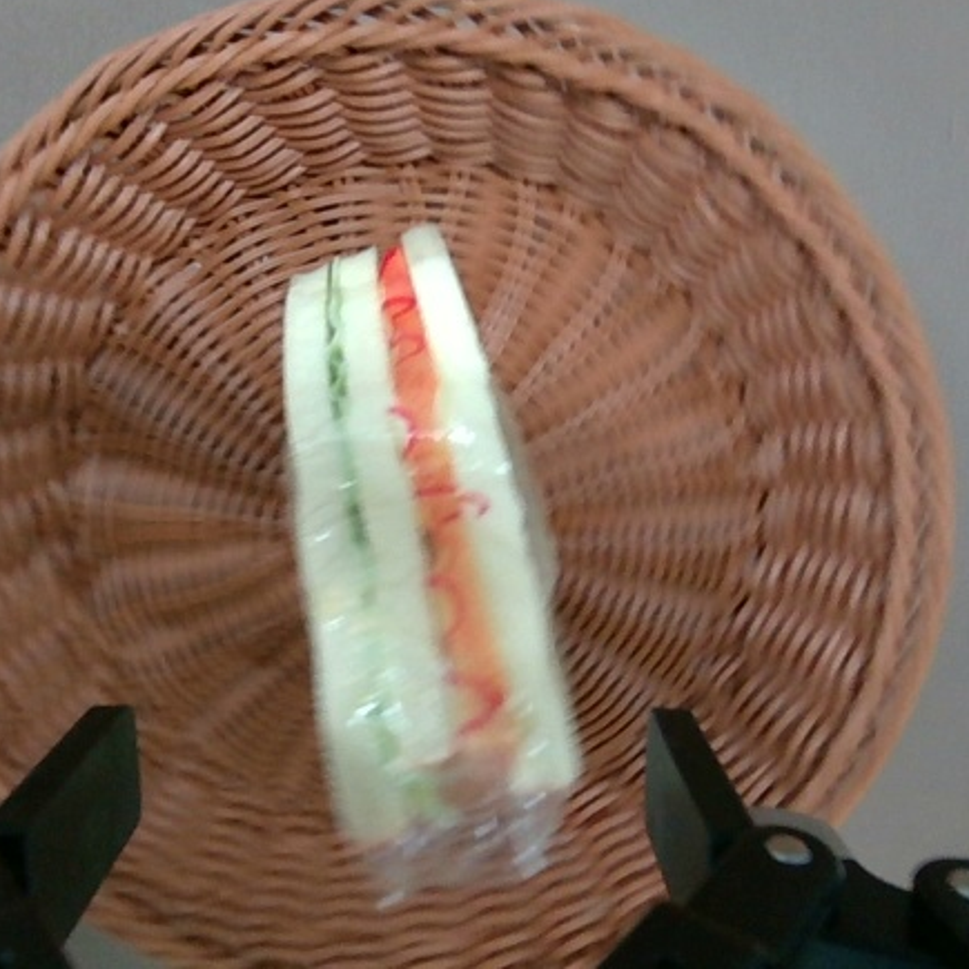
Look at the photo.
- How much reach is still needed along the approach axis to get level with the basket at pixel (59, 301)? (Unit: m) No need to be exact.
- 0.10 m
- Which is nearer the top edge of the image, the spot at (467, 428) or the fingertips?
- the spot at (467, 428)
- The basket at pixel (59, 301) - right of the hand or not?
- no
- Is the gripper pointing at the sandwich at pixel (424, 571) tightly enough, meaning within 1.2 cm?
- no
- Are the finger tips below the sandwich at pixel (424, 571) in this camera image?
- yes
